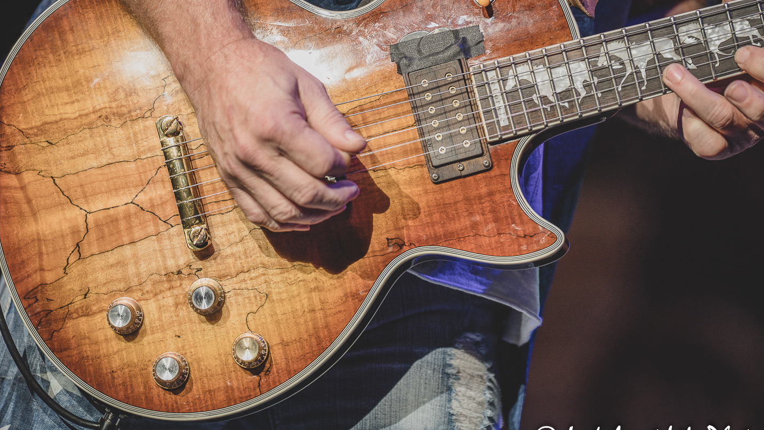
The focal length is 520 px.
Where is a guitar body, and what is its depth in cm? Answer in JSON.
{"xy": [271, 281], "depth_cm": 36.7}
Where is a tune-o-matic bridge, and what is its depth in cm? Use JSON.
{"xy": [183, 184], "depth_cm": 36.6}
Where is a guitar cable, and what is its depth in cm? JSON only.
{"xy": [34, 386], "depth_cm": 40.0}
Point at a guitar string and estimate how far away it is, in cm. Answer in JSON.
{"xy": [557, 99], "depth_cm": 37.7}
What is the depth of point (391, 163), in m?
0.38
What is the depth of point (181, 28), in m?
0.36
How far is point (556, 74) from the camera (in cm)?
37.8
